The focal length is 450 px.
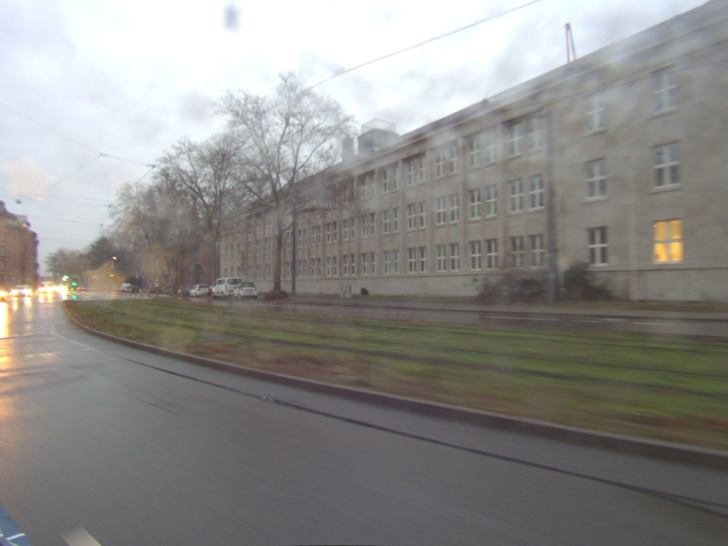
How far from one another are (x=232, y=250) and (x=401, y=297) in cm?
4588

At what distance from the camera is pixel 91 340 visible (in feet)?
38.3

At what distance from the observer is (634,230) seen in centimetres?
2010

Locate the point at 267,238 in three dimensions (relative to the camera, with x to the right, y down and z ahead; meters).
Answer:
(-13.21, -4.64, 61.26)

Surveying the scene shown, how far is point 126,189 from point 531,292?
2941 inches

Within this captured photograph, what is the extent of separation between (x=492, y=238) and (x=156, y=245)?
53.9 meters

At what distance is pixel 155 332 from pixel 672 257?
22418 mm

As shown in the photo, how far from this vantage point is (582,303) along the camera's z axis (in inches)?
843

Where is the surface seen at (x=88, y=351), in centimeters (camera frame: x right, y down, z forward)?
(-600, 166, 957)

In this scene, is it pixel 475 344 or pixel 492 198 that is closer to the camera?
pixel 475 344

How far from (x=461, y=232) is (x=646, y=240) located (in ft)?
38.8

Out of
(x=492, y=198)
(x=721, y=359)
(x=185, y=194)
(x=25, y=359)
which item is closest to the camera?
(x=721, y=359)

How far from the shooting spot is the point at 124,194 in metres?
76.1

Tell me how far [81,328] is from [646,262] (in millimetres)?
24368

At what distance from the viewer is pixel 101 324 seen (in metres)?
14.5

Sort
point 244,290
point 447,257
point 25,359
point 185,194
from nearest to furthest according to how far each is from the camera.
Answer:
1. point 25,359
2. point 447,257
3. point 244,290
4. point 185,194

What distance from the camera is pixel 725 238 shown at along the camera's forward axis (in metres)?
20.2

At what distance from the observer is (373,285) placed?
133 feet

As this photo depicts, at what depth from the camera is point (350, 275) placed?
44374 mm

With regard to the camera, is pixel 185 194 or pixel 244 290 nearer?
pixel 244 290

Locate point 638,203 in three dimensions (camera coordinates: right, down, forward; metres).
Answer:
(13.34, -3.31, 22.90)

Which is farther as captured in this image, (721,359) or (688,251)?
(688,251)

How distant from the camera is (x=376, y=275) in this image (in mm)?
40353
